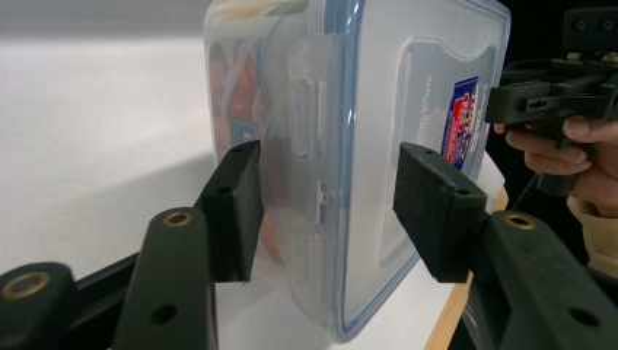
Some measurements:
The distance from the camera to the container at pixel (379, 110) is eleven centimetres.
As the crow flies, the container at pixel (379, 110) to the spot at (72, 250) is thirteen centimetres.
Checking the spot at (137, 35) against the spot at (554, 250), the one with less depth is the spot at (554, 250).
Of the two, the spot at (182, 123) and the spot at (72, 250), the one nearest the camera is the spot at (72, 250).
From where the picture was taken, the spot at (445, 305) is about twenty-five centimetres away.
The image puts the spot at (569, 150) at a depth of twenty-five centimetres.
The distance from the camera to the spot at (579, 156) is twenty-four centimetres.
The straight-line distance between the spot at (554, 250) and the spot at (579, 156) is twenty-four centimetres.
